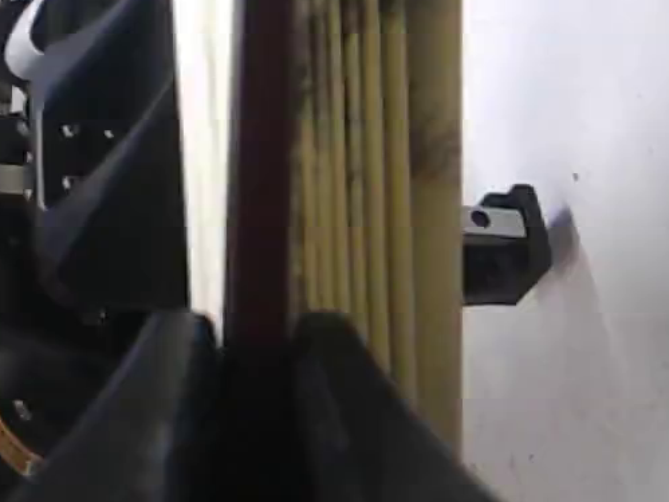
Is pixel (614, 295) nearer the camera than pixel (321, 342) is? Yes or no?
no
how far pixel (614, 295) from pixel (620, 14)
5.6 cm
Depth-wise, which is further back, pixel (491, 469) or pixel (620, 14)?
pixel (491, 469)
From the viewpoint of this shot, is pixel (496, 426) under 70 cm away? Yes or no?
yes
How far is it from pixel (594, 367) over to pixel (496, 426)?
4.3 cm
